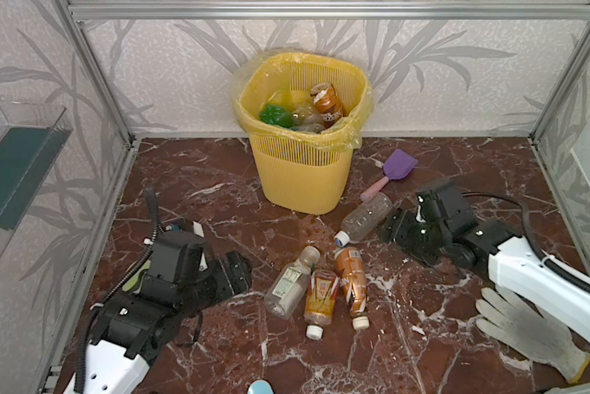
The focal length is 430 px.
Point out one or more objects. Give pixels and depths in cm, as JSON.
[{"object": "brown coffee bottle", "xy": [349, 264], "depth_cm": 92.0}, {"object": "small green Sprite bottle", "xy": [277, 114], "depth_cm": 100.2}, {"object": "gold red tea bottle", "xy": [321, 291], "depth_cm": 88.0}, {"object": "brown Nescafe bottle", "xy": [329, 105], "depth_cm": 100.9}, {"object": "yellow bin liner bag", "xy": [260, 74], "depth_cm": 96.1}, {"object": "horizontal aluminium frame bar", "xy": [81, 9], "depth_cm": 96.3}]
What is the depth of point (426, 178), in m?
1.152
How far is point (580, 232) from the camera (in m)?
1.096
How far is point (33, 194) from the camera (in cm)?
70.4
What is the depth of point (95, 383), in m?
0.463
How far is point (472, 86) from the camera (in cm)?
117.4
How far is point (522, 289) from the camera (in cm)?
55.8
